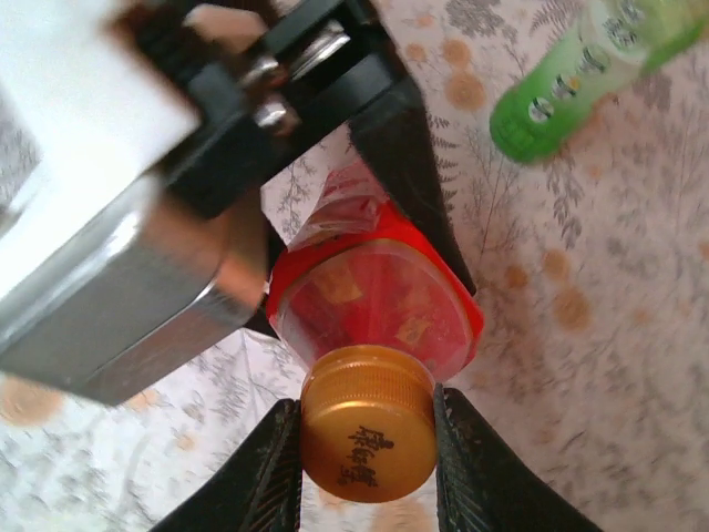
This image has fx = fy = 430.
How far back from the lens is the spot at pixel (386, 440) in cm?
6.9 centimetres
For the log: distance between the spot at pixel (386, 440) and the spot at pixel (690, 98) in cm?
54.6 centimetres
Where along the depth axis is the spot at pixel (628, 190), counting from the camera in cm?
40.2 centimetres
Quick one: depth of the spot at pixel (199, 266) in cm?
6.5 centimetres
Work out whether the spot at pixel (690, 98) or the spot at pixel (359, 315) is the more distant one.
the spot at pixel (690, 98)
Guess how far the spot at pixel (134, 265) is from the lens. In cm, please.
6.1 centimetres
